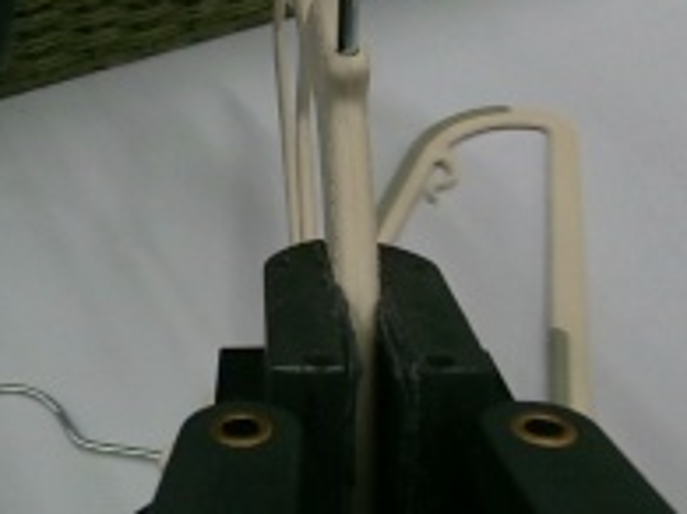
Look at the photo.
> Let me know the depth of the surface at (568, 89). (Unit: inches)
15.2 inches
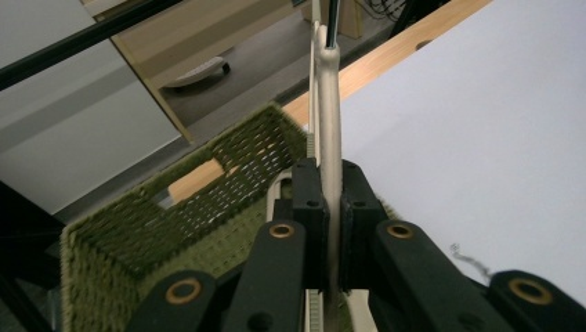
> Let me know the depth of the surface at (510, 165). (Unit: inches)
13.8 inches
